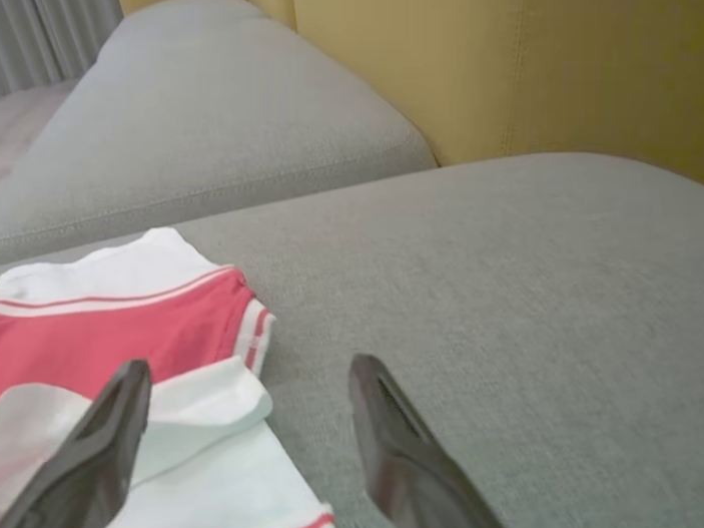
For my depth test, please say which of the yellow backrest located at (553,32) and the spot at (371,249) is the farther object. The yellow backrest located at (553,32).
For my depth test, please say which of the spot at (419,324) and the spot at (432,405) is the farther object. The spot at (419,324).
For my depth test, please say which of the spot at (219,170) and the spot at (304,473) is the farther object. The spot at (219,170).
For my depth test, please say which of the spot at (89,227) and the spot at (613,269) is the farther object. The spot at (89,227).
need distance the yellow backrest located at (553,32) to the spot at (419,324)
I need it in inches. Roughly 14 inches.
